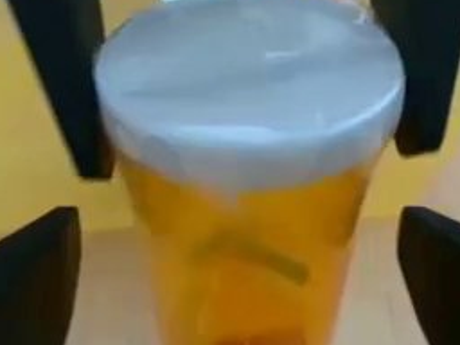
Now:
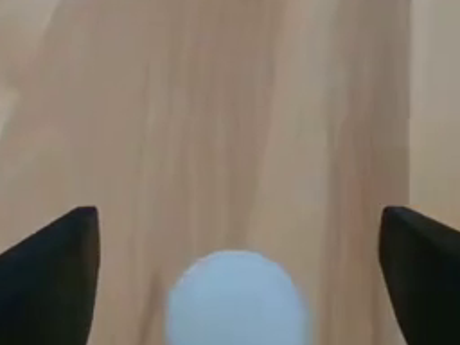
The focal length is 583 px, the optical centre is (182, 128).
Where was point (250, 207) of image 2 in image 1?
out of view
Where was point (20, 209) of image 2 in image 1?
out of view
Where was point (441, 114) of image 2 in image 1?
out of view
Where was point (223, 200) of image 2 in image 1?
out of view
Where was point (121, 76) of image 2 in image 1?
out of view
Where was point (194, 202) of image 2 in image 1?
out of view
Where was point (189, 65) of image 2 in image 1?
out of view
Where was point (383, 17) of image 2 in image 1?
out of view
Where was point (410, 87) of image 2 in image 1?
out of view
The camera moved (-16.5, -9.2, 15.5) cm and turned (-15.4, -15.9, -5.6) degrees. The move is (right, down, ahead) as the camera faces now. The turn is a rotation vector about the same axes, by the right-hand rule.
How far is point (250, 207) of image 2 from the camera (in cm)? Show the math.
In image 1: out of view, so can't triangulate
Depth by eye ≈ 18.1 cm
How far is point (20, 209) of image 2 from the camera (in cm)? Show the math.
In image 1: out of view, so can't triangulate
Depth by eye ≈ 19.1 cm
